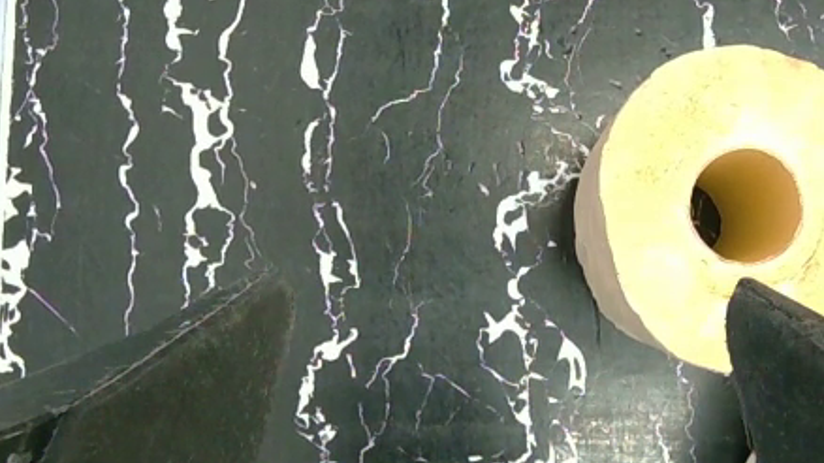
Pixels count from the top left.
If only the left half of the picture were kept, would the tan roll @ (749, 127) be cropped out? Answer in JSON.
=> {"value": "yes"}
Which half of the photo should I crop off to remove the tan roll @ (749, 127), left or right? Answer in JSON.
=> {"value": "right"}
